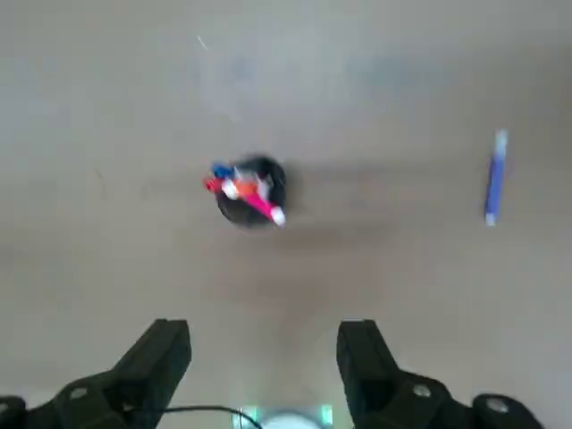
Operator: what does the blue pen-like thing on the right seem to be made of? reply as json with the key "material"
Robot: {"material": "plastic"}
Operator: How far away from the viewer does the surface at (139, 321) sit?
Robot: The surface at (139, 321) lies at roughly 616 millimeters from the camera.
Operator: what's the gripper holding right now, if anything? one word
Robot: nothing
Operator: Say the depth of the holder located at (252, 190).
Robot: The holder located at (252, 190) appears at a camera distance of 436 millimeters.
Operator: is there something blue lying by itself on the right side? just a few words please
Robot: yes, there is
